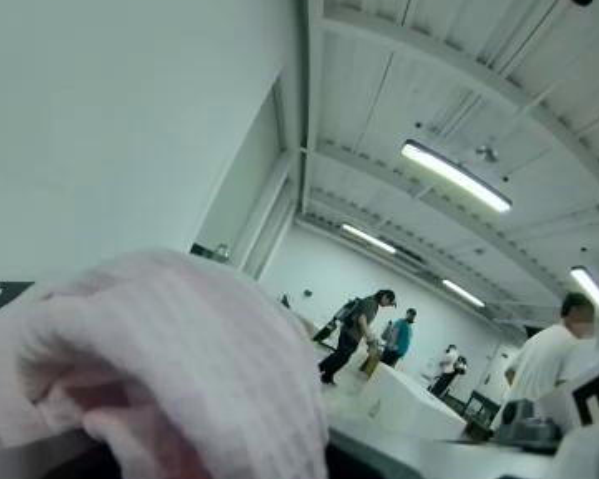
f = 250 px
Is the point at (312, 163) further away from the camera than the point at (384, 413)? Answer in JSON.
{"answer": true}
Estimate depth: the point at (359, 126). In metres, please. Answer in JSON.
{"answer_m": 2.80}
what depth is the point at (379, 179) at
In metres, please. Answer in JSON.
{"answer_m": 3.29}
